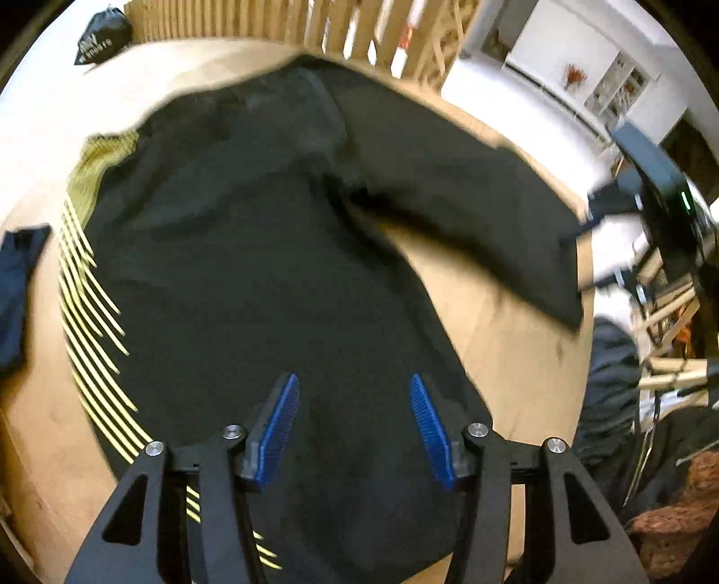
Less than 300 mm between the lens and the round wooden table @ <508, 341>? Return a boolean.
true

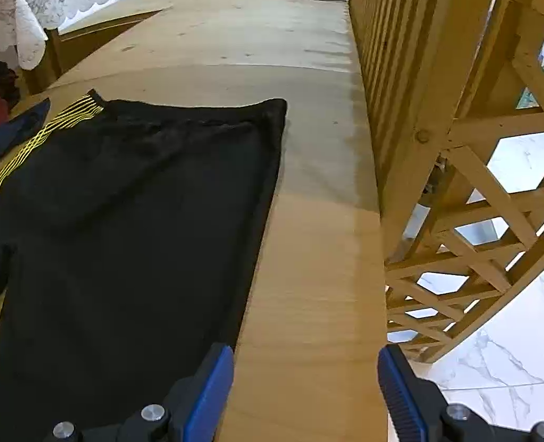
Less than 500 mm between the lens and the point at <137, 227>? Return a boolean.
true

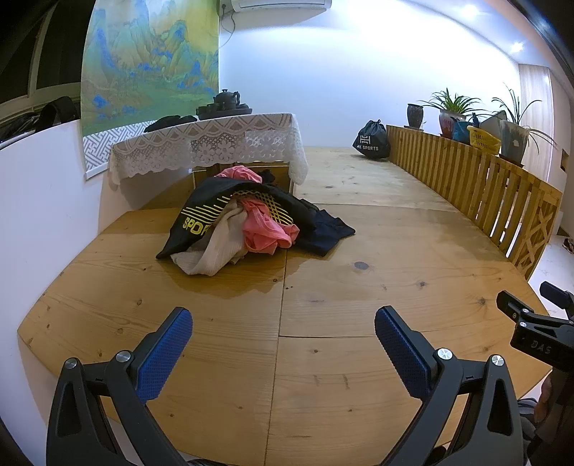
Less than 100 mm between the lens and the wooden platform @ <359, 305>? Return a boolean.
false

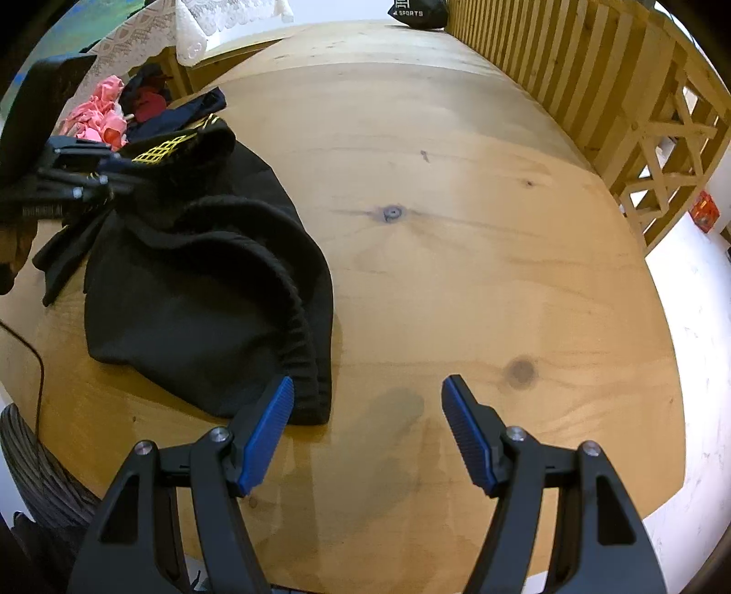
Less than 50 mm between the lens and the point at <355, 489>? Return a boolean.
false

